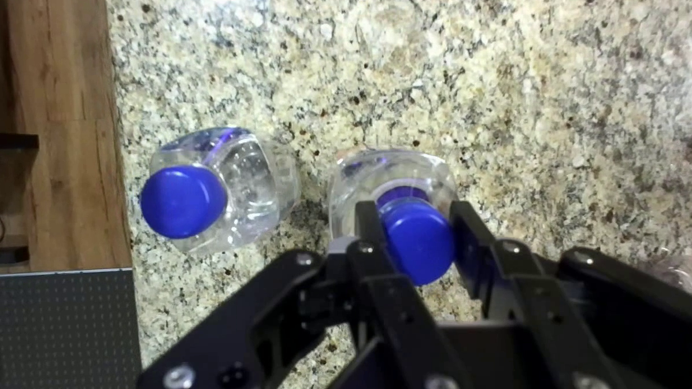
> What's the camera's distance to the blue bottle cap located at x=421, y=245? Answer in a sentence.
Measured from the camera, the blue bottle cap located at x=421, y=245 is 15.6 cm away.
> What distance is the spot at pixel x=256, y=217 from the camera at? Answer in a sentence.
The distance from the camera to the spot at pixel x=256, y=217 is 22.1 cm.
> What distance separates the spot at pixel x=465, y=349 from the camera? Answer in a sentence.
The camera depth at the spot at pixel x=465, y=349 is 8.9 cm.
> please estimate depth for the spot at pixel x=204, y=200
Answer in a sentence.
The z-distance from the camera to the spot at pixel x=204, y=200 is 17.3 cm.
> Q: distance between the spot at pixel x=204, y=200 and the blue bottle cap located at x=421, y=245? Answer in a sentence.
The spot at pixel x=204, y=200 and the blue bottle cap located at x=421, y=245 sit about 8.9 cm from each other.
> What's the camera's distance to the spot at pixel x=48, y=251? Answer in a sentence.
From the look of it, the spot at pixel x=48, y=251 is 121.9 cm from the camera.
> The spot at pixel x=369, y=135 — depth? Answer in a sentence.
From the lens, the spot at pixel x=369, y=135 is about 34.6 cm away.
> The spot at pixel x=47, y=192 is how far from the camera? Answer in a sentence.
Along the camera's viewing axis, the spot at pixel x=47, y=192 is 120.2 cm out.
